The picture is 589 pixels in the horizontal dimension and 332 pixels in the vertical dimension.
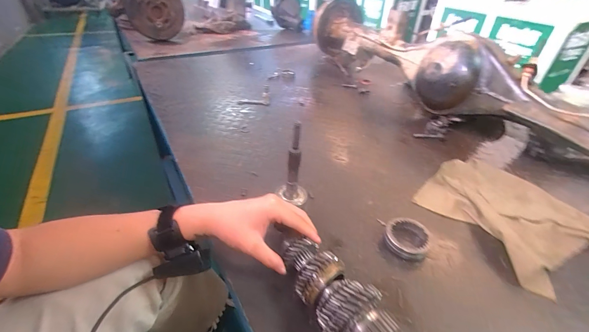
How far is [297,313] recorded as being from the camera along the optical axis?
0.348 metres

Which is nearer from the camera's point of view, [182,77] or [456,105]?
[456,105]

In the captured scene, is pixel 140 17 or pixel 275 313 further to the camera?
pixel 140 17

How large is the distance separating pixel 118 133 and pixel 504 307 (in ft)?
7.664

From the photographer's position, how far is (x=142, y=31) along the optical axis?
135.8 centimetres

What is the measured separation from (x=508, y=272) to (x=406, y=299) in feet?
0.578

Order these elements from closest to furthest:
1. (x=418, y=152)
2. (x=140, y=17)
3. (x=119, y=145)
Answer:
(x=418, y=152) < (x=140, y=17) < (x=119, y=145)

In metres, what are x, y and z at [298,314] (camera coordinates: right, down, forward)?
(0.005, 0.187, 0.347)

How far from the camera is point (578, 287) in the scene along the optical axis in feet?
1.307

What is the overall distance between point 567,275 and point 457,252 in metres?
0.152

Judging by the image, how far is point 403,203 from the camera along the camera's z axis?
1.719ft

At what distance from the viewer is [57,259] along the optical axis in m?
0.335

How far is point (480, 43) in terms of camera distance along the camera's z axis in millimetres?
653

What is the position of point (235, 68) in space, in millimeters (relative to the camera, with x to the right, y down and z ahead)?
(-237, -390, 1101)

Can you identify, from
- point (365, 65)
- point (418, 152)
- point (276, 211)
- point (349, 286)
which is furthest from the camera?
point (365, 65)

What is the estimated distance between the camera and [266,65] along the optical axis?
3.834 feet

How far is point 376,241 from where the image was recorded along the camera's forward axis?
45.1cm

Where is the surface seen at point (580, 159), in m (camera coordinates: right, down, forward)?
(0.668, -0.015, 0.643)

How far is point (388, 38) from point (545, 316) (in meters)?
0.827

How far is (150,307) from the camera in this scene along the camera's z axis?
0.412 metres

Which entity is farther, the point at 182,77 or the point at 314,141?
the point at 182,77

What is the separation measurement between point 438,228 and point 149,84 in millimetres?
942

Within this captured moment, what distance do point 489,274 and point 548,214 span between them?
0.198m
